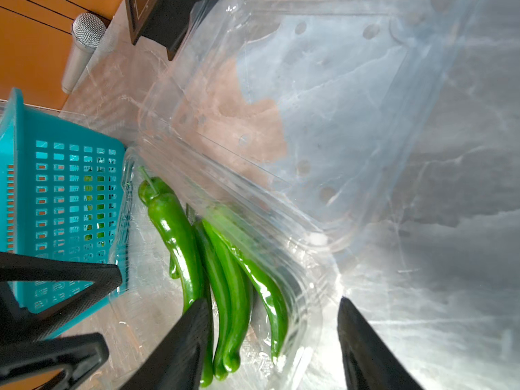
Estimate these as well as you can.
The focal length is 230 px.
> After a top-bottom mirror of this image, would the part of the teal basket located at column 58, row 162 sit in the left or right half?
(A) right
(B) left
B
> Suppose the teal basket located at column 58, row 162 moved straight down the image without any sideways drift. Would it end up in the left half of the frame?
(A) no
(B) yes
B
